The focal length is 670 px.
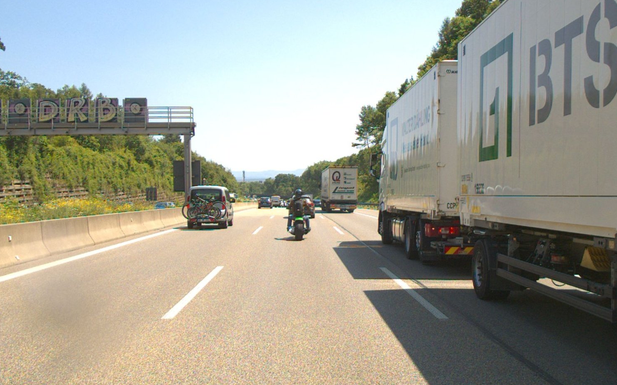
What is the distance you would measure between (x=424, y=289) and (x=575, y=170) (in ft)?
15.2

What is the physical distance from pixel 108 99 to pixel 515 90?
39721 mm

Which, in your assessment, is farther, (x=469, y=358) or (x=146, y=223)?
(x=146, y=223)

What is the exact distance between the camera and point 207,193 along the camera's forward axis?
93.5 ft

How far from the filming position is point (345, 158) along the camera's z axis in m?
59.1

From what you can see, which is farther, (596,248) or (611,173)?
(596,248)

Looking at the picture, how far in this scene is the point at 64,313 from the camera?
8542 mm

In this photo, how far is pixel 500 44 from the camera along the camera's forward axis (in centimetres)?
903

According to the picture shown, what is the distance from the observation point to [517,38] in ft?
27.7

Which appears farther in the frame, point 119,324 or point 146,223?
point 146,223

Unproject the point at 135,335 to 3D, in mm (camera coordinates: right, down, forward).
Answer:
(-1860, 1474, 7210)

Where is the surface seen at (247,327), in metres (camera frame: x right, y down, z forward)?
(-0.69, 1.47, 7.63)

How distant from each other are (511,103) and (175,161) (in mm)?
37848

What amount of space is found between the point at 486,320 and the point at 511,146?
215 centimetres

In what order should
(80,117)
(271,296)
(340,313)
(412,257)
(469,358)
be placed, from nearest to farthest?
(469,358)
(340,313)
(271,296)
(412,257)
(80,117)

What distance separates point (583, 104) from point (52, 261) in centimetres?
1205

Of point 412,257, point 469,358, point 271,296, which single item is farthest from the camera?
point 412,257

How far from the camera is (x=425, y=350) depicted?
21.8 ft

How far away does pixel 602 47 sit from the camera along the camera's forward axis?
6.10 meters

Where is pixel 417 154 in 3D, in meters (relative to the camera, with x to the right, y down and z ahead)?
(2.47, -0.81, 15.12)

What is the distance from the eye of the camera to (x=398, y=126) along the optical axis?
17.9m

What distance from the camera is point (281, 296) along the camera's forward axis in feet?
32.9

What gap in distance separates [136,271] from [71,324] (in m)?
5.47
